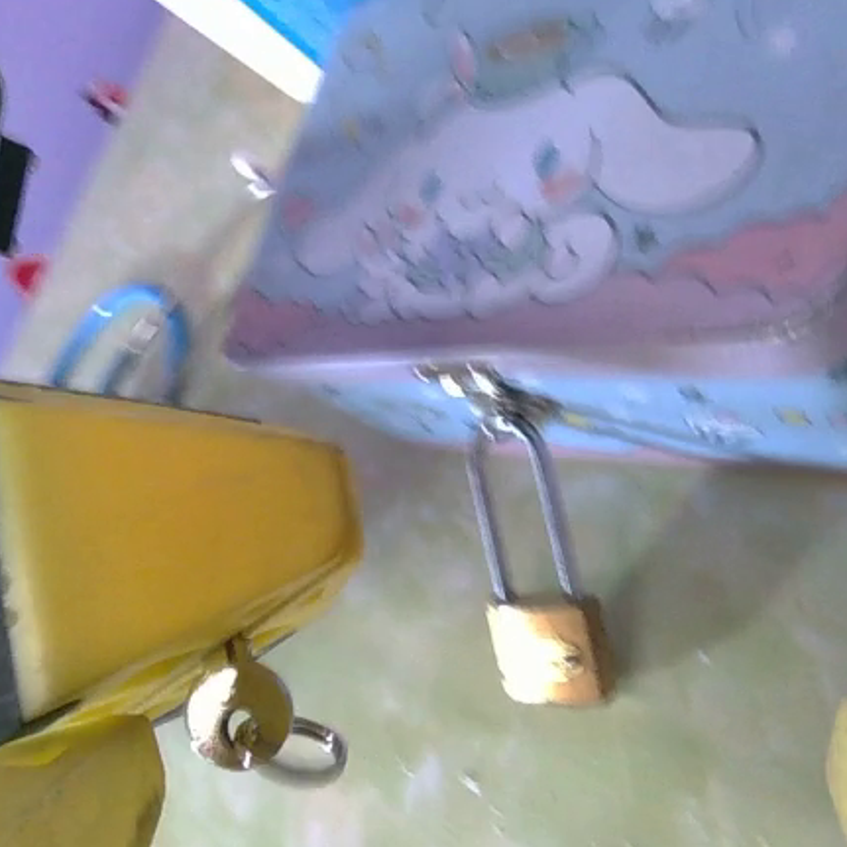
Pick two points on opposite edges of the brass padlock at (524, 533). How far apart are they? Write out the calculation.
True size ≈ 7.3 cm
Endpoints: (496, 414), (565, 705)
Size in pixels = sqrt((565 - 496)^2 + (705 - 414)^2) = 299 px
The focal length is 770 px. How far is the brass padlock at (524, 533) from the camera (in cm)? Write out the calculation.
Depth = focal length * true size / size in pixels = 770 * 7.3 / 299 = 18.8 cm
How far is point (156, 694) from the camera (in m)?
0.10
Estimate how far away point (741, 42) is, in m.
0.14
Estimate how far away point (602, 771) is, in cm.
18.7
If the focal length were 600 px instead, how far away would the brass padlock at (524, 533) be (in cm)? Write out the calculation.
Depth = focal length * true size / size in pixels = 600 * 7.3 / 299 = 14.6 cm
